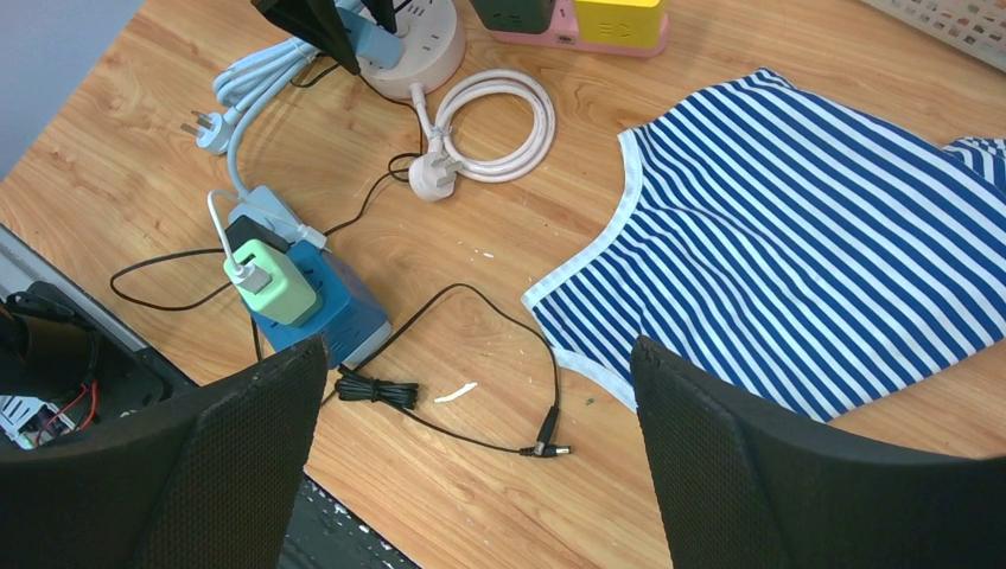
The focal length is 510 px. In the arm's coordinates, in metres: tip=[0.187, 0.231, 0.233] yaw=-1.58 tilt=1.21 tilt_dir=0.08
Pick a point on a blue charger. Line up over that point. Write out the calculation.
Blue charger: at (350, 323)
Where the gripper would land: (558, 410)
Gap right in the picture ≈ -0.126 m
Gap up in the picture ≈ 0.053 m
Picture right, in the arm's axes = (cos(yaw), sin(yaw)) = (cos(-1.58), sin(-1.58)) = (-0.009, -1.000)
Picture up, in the arm's axes = (-sin(yaw), cos(yaw)) = (1.000, -0.009)
Move = gap right * picture right + gap up * picture up = -0.126 * (-0.009, -1.000) + 0.053 * (1.000, -0.009) = (0.054, 0.126) m
Target = tip + move = (0.187, 0.231) + (0.054, 0.126) = (0.241, 0.357) m
Distance to move = sqrt(0.054^2 + 0.126^2) = 0.137 m
Lined up before moving (within 0.02 m)? 0.137 >= 0.02, so no
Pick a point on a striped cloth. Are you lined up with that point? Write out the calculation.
Striped cloth: at (797, 251)
Where the gripper would land: (558, 410)
Gap right in the picture ≈ 0.161 m
Gap up in the picture ≈ 0.095 m
Picture right, in the arm's axes = (cos(yaw), sin(yaw)) = (cos(-1.58), sin(-1.58)) = (-0.009, -1.000)
Picture up, in the arm's axes = (-sin(yaw), cos(yaw)) = (1.000, -0.009)
Move = gap right * picture right + gap up * picture up = 0.161 * (-0.009, -1.000) + 0.095 * (1.000, -0.009) = (0.094, -0.162) m
Target = tip + move = (0.187, 0.231) + (0.094, -0.162) = (0.281, 0.069) m
Distance to move = sqrt(0.094^2 + (-0.162)^2) = 0.187 m
Lined up (within 0.02 m)? 0.187 >= 0.02, so no
